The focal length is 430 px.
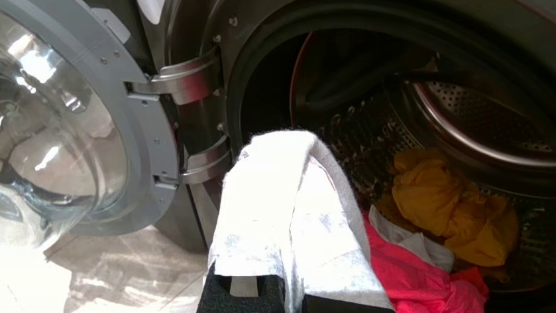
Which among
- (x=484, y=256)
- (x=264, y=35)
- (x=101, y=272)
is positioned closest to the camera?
(x=264, y=35)

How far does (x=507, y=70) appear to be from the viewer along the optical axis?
306 millimetres

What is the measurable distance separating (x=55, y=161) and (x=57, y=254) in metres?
0.683

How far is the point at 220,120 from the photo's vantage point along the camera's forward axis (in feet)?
1.972

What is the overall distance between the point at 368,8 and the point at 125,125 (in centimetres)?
32.8

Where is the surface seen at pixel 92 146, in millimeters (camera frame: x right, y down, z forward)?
(-248, -13, 554)

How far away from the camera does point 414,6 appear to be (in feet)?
1.060

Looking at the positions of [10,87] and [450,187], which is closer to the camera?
[10,87]

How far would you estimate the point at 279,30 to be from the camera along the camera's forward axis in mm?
427

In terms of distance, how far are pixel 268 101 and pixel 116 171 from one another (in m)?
0.237

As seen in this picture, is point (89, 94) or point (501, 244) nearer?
point (89, 94)

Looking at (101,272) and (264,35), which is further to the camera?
(101,272)

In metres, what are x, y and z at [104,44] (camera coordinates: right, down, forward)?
(-0.189, -0.122, 0.455)

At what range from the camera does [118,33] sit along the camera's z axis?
1.552 ft

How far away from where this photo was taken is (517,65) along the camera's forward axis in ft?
0.980

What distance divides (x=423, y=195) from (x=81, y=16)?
64.6cm

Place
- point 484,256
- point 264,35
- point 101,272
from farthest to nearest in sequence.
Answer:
point 101,272
point 484,256
point 264,35

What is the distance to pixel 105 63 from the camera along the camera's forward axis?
47.5cm

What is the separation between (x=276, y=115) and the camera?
0.622 meters

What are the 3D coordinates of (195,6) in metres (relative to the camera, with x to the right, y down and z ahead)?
(-0.086, -0.154, 0.442)

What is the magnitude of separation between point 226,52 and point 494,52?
0.297m

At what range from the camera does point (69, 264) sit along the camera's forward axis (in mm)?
1086

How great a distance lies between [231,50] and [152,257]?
0.761 meters
